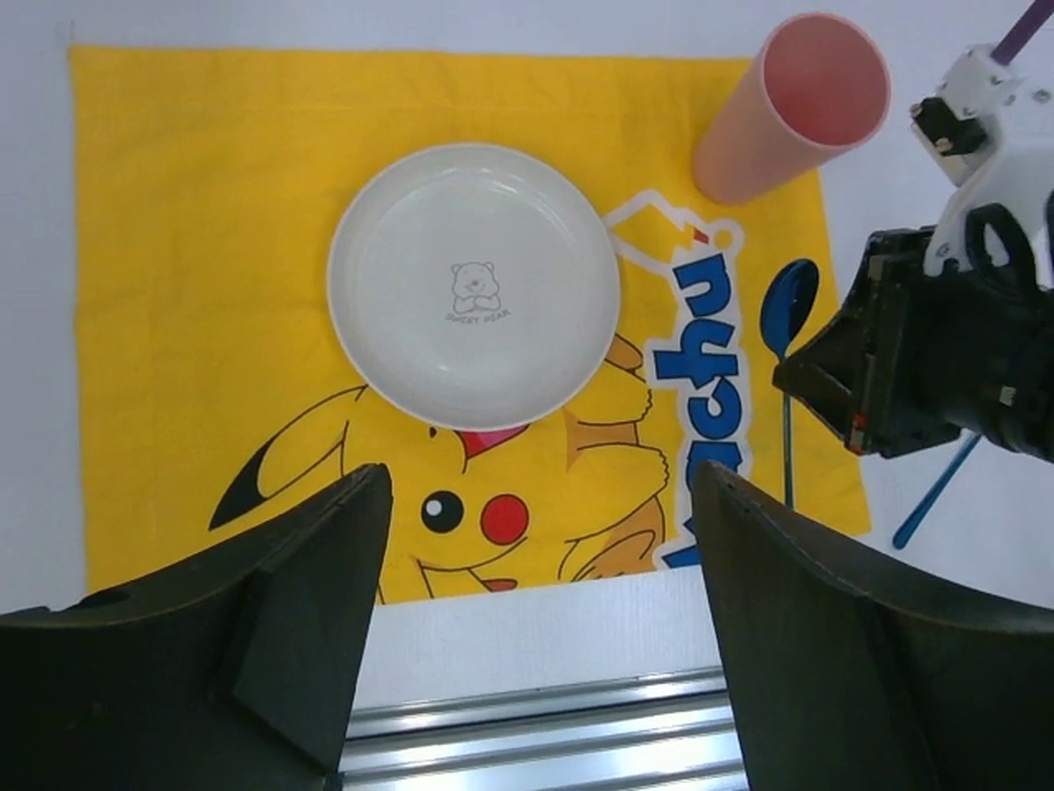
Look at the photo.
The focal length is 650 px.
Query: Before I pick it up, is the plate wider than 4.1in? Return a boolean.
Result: true
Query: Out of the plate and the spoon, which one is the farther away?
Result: plate
